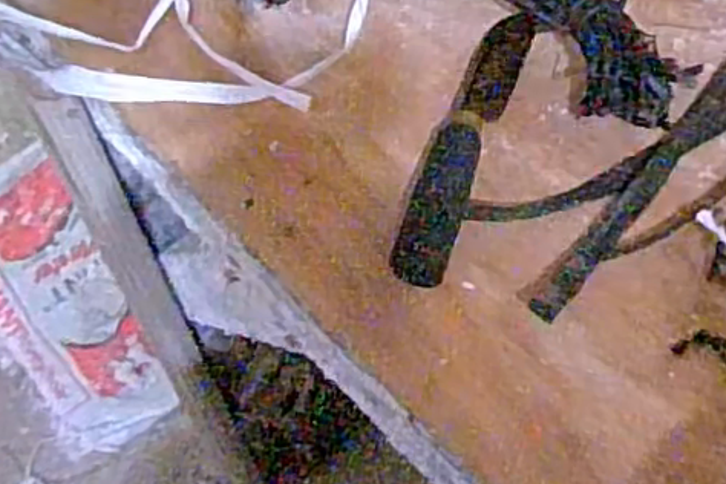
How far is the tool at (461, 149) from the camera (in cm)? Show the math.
Edges: (509, 14), (406, 283)
True size parallel to the image plane ≈ 16.2 cm
Size in the image = sqrt((509 - 406)^2 + (283 - 14)^2) = 288 px
Focal length ≈ 910 px
Distance = focal length * true size / size in the image = 910 * 16.2 / 288 = 51.2 cm
